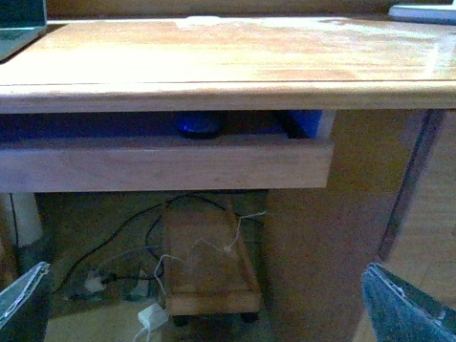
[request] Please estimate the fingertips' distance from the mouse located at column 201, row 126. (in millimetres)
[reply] The mouse located at column 201, row 126 is located 274 millimetres from the end effector's fingertips.
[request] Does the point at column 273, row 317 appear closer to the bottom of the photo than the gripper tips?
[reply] Yes.
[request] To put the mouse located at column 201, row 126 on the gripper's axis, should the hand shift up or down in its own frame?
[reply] In the gripper frame, pointing straight at the mouse located at column 201, row 126 requires the gripper to move down.
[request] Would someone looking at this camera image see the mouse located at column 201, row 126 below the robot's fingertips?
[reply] No.
